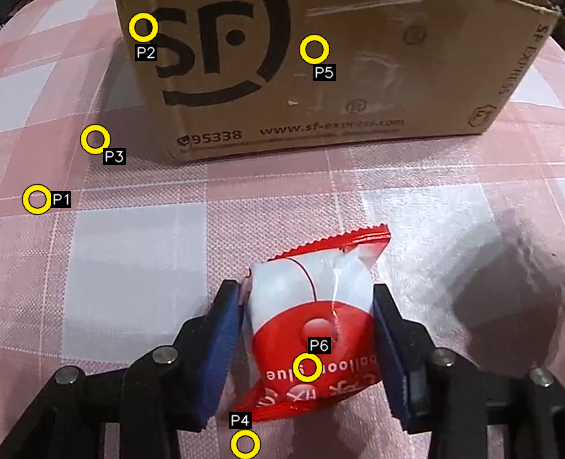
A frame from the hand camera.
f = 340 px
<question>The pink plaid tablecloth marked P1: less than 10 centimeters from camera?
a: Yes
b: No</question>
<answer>b: No</answer>
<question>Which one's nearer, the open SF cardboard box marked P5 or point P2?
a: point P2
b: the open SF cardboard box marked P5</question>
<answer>a: point P2</answer>
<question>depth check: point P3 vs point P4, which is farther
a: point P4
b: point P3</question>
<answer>b: point P3</answer>
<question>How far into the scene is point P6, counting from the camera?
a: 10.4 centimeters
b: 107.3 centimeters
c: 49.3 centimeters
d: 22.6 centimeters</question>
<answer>a: 10.4 centimeters</answer>
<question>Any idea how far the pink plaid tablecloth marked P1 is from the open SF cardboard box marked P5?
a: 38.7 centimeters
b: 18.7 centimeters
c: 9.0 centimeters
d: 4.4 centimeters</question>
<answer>b: 18.7 centimeters</answer>
